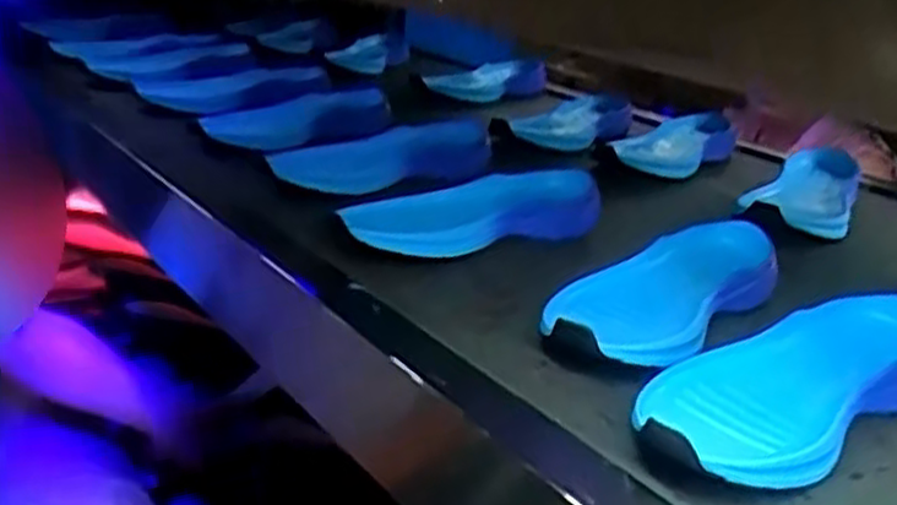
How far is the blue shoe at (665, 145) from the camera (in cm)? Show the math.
Edge pixels: (625, 165), (730, 122)
Actual size across the line of sight ≈ 13.9 cm
Size in pixels = √((730 - 625)² + (165 - 122)²) = 113 px
Focal length ≈ 870 px
Distance = focal length · actual size / size in pixels = 870 · 13.9 / 113 = 107.0 cm
